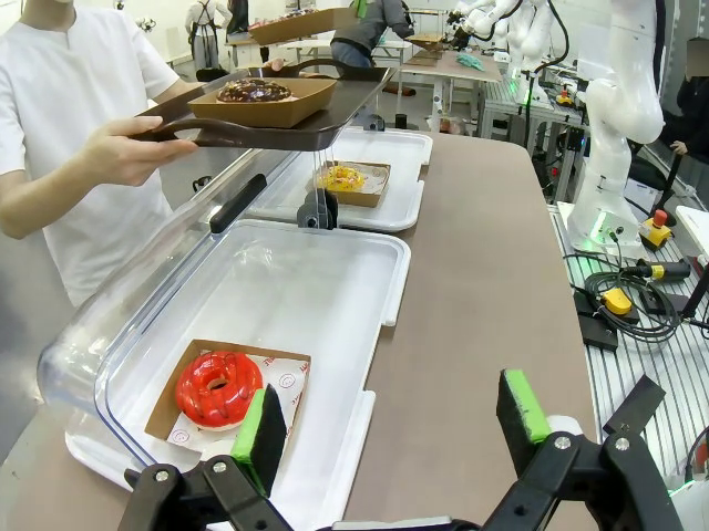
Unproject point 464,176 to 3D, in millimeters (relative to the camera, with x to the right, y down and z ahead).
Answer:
(243, -208, 840)

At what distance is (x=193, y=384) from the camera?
1.233ft

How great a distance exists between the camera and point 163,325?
0.487 m

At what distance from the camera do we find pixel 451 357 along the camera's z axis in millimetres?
455

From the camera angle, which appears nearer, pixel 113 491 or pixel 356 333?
pixel 113 491

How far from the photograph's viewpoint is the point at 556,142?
246.9 cm

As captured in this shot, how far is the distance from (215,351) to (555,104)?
2.450 metres

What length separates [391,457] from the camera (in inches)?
14.13

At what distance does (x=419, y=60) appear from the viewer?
230.7 centimetres

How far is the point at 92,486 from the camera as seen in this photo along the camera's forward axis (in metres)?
0.313

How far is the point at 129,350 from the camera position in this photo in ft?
0.776

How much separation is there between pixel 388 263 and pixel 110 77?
0.575 meters

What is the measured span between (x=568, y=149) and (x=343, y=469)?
2.415m

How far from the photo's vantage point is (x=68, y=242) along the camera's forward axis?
1.941 ft

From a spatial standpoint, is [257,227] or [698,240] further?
[698,240]

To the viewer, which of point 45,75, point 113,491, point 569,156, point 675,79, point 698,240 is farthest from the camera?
point 675,79

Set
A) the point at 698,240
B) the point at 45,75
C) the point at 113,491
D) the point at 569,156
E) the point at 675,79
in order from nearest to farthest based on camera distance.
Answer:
1. the point at 113,491
2. the point at 45,75
3. the point at 698,240
4. the point at 569,156
5. the point at 675,79

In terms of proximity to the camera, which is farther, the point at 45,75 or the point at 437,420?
the point at 45,75

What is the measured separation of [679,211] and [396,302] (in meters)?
0.983

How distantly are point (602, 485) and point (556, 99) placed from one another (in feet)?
8.699

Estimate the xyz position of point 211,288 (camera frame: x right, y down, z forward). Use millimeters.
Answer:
(-202, 24, 546)

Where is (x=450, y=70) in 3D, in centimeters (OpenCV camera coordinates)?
(56.0, -116.4, 207.9)

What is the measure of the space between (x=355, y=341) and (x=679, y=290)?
82.6 centimetres
